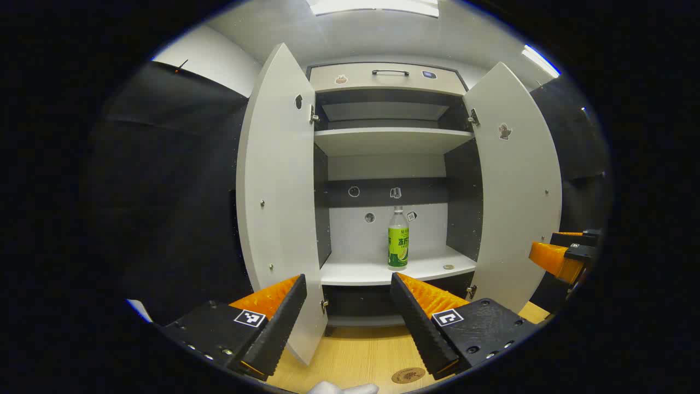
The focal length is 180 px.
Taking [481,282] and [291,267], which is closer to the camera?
[291,267]

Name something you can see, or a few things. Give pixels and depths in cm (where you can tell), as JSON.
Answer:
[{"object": "pale wood-grain tabletop", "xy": [355, 355]}, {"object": "small round coaster", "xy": [408, 375]}, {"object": "dark bar handle", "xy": [390, 71], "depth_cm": 38.0}, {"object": "bottle", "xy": [398, 238], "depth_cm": 45.0}]

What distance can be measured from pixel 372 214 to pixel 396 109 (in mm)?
448

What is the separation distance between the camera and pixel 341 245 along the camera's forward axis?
650 mm

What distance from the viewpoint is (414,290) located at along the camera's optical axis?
11.1 centimetres

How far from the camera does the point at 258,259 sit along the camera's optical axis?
17.5 centimetres

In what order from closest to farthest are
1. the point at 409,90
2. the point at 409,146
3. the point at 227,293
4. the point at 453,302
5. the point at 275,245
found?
the point at 453,302
the point at 275,245
the point at 409,90
the point at 409,146
the point at 227,293

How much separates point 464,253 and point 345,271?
401mm

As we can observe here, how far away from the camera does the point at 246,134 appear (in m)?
0.167

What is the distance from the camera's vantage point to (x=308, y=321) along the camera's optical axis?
27.6 cm

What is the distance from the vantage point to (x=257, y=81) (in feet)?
0.546

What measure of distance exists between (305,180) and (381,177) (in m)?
0.356

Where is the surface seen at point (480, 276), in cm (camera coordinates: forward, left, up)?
(33.6, -36.5, -24.1)

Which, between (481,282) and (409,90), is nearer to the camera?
(481,282)

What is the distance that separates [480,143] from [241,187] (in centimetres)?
52.6

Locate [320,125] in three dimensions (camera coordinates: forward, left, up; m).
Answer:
(0.483, 0.088, 0.257)

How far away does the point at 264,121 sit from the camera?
0.645 ft

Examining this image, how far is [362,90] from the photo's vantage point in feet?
1.335
